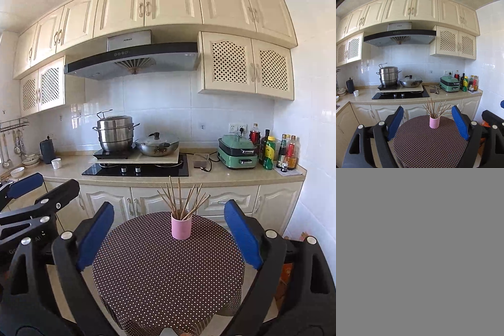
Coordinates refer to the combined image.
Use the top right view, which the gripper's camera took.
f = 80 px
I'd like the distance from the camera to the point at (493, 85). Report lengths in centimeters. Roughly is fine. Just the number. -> 74
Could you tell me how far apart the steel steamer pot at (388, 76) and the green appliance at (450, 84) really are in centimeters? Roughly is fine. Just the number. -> 83
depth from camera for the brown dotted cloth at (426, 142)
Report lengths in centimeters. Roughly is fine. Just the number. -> 44
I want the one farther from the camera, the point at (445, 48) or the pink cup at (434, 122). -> point at (445, 48)
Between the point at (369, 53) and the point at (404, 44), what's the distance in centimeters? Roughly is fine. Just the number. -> 66
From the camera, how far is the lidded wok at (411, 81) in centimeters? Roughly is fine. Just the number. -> 99
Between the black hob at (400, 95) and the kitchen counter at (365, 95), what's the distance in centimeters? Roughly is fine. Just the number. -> 56
